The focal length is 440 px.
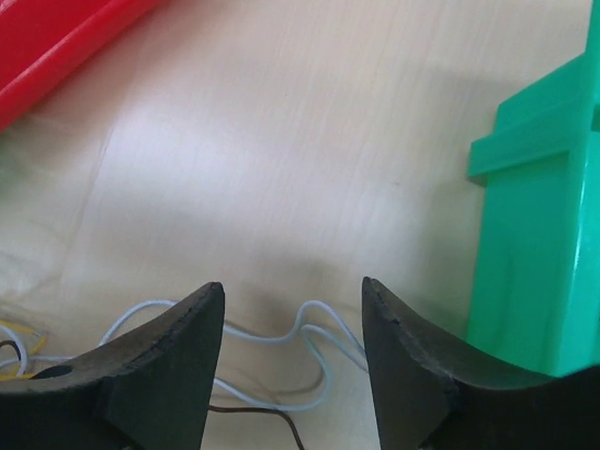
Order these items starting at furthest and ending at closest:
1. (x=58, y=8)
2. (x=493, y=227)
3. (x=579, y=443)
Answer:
(x=493, y=227) → (x=58, y=8) → (x=579, y=443)

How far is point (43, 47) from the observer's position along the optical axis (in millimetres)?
148

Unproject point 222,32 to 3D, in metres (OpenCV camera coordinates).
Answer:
(-0.033, -0.081, 0.183)

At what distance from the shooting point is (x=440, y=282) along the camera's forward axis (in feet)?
0.599

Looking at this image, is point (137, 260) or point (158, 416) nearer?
point (158, 416)

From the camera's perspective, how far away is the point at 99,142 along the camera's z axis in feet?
0.601

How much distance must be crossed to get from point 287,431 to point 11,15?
0.600ft

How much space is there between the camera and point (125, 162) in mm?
183

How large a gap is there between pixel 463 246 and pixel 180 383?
0.131 meters

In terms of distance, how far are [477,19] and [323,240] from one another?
11.5cm

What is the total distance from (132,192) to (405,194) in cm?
11.5

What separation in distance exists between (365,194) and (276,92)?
0.186 feet

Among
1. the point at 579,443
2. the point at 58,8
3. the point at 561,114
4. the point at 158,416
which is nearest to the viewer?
the point at 579,443

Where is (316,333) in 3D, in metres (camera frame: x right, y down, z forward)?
(0.007, 0.046, 0.183)

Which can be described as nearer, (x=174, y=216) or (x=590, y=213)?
(x=590, y=213)

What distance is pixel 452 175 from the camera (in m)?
0.183

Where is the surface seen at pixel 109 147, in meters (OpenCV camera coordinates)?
(-0.080, -0.032, 0.183)

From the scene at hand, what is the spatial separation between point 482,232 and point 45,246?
0.601ft

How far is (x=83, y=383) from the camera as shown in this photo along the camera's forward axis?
6.3 cm

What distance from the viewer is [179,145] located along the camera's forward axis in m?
0.183

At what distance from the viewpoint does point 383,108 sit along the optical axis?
183mm

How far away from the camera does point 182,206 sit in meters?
0.183

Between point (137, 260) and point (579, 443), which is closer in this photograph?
point (579, 443)
